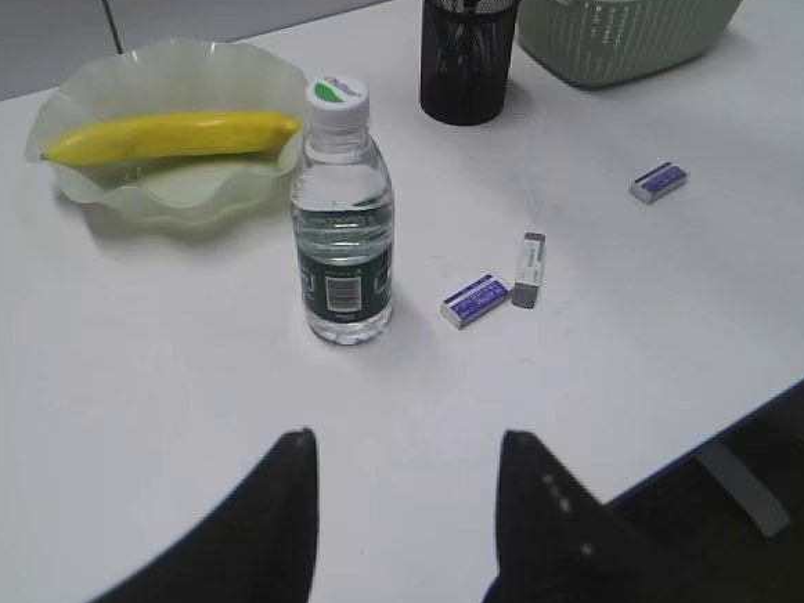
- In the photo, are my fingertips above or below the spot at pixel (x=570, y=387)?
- below
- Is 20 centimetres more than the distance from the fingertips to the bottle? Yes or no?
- no
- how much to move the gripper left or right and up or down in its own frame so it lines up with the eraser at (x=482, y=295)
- right by 5.6 centimetres, down by 8.7 centimetres
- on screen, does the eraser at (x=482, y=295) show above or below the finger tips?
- above
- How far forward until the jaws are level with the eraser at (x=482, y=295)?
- 32.9 centimetres
